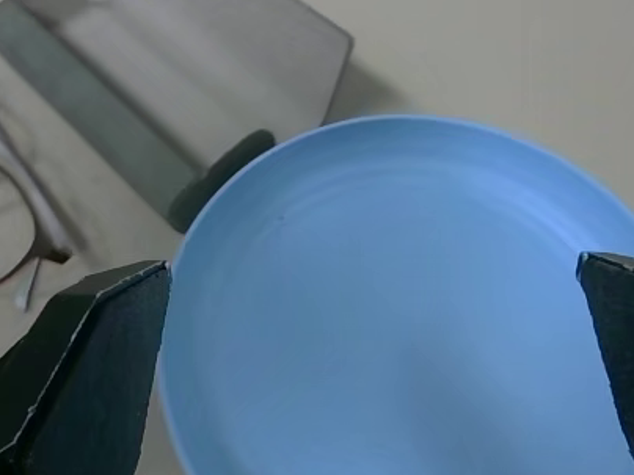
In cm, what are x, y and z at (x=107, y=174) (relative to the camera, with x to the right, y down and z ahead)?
(-8.6, -2.6, 25.4)

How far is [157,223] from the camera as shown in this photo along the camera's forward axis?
242 mm

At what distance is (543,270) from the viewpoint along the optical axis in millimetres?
239

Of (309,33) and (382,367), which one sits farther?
(309,33)

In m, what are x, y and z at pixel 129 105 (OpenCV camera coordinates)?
(-0.081, -0.057, 0.266)

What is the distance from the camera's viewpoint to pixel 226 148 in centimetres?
25.5

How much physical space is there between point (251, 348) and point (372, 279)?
0.052 meters

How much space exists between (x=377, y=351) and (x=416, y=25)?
17.1 centimetres

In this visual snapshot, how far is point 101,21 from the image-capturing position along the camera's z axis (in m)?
0.295

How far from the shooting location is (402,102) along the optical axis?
0.929 ft

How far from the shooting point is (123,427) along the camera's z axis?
8.0cm

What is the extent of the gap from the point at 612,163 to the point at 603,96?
39 mm

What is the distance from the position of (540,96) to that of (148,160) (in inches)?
7.18

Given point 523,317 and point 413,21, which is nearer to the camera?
point 523,317

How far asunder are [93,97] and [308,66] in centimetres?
9.7

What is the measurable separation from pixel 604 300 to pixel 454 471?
12.7 cm

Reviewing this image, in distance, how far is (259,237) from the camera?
0.235 meters

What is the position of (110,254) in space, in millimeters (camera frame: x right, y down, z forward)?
(-78, 7, 235)

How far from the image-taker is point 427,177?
26.0 centimetres

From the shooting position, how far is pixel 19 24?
0.286 meters
